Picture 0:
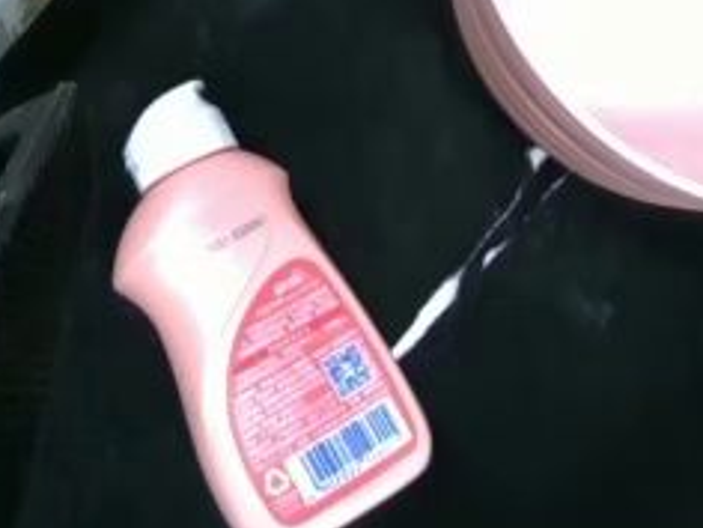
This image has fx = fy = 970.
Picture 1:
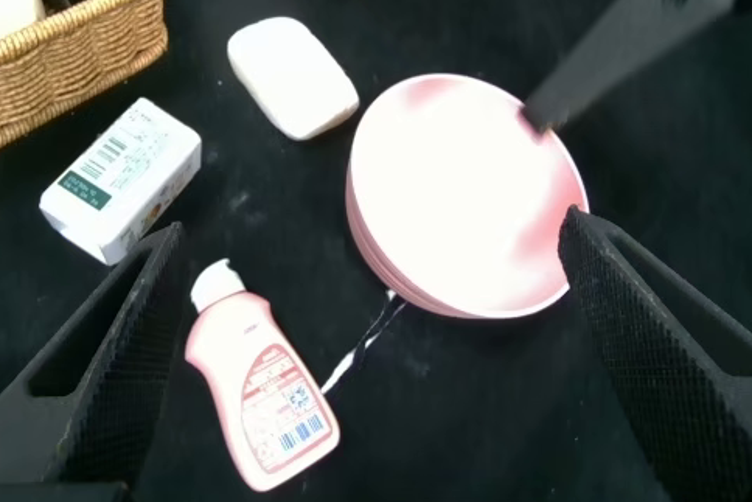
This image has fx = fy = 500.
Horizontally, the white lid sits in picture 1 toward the left.
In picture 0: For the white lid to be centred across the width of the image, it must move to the right.
